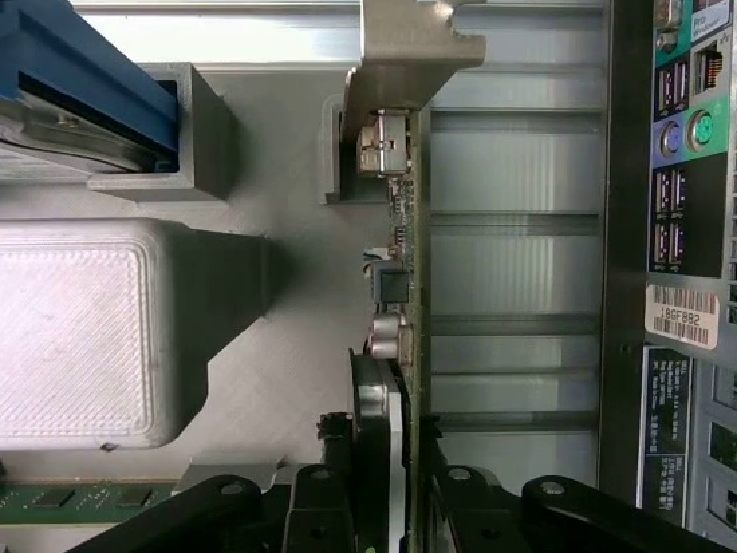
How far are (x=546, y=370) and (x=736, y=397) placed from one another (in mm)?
63

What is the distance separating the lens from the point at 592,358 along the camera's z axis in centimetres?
21.3

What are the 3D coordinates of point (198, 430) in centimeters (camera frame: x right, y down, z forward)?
(-6.7, 6.1, 20.6)

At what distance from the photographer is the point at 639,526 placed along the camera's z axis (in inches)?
3.46

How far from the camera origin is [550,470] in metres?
0.217

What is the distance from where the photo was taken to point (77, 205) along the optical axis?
0.196 meters

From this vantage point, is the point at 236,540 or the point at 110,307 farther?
the point at 236,540

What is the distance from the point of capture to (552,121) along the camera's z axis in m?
0.207

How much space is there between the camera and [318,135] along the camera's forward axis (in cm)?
20.1

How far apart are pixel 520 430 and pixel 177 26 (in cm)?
20.9

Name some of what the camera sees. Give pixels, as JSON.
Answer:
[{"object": "silver bracket", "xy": [409, 44]}]

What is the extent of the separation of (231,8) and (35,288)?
175mm

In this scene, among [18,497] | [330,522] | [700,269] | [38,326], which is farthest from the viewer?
[18,497]

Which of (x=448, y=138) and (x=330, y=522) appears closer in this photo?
(x=330, y=522)

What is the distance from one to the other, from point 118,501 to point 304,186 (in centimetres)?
13.6

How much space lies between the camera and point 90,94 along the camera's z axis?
106 millimetres

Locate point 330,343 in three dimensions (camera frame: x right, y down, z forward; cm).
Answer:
(-1.5, 2.6, 20.6)

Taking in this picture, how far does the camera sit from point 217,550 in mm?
92
